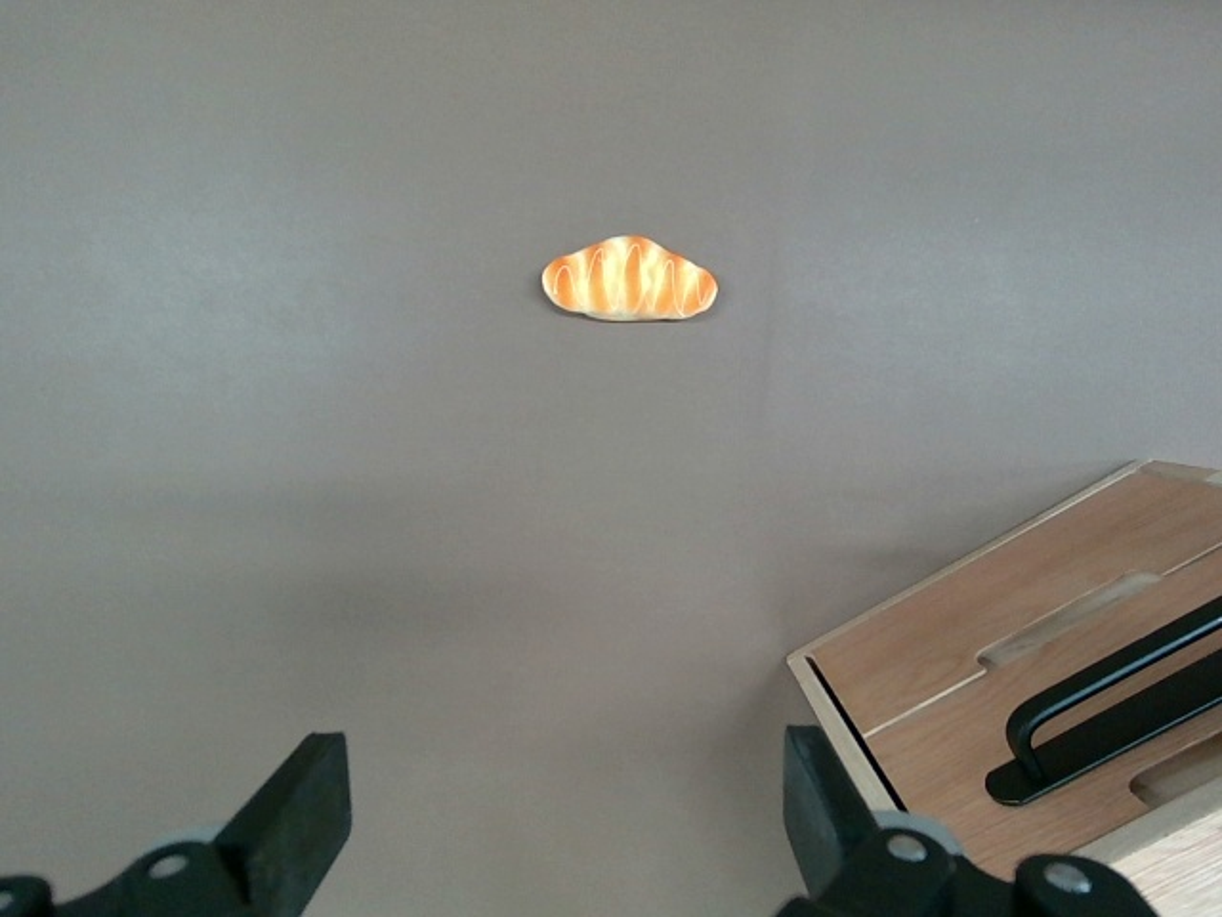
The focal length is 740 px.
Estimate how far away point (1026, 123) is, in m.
0.57
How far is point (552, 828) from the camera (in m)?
0.65
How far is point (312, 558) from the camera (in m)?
0.62
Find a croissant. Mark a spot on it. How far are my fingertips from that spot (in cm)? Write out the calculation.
Where the fingertips would meet: at (561, 706), depth: about 16.3 cm
Croissant: at (631, 281), depth: about 56.3 cm
Forward = object depth - fingertip depth = 56.3 - 16.3 = 40.0 cm
Right of the fingertips: about 2.3 cm
Down from the fingertips: about -19.5 cm
Straight-line distance = sqrt(forward^2 + right^2 + down^2) = sqrt(40.0^2 + 2.3^2 + (-19.5)^2) = 44.6 cm
